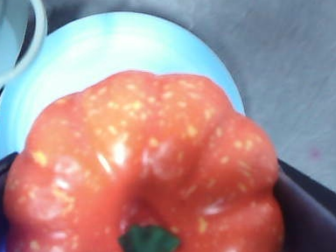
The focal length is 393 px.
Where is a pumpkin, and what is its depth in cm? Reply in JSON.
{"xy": [143, 179], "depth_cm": 9.2}
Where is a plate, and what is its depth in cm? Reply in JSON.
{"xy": [108, 50], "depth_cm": 33.7}
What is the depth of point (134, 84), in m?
0.103
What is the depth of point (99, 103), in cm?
10.0
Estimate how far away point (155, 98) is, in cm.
10.0
